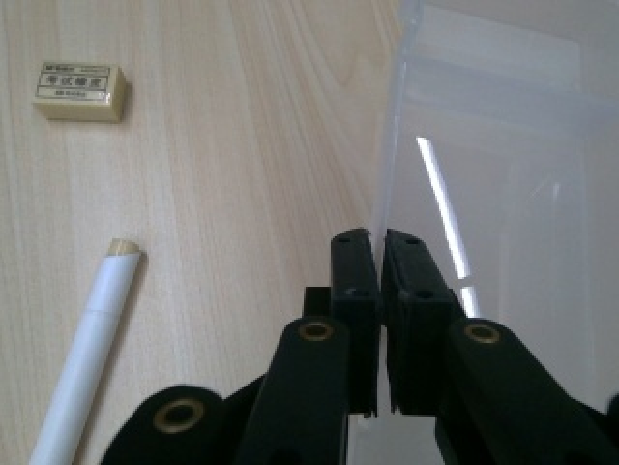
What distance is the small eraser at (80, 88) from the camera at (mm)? approx. 178 mm
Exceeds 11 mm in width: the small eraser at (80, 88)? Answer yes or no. yes
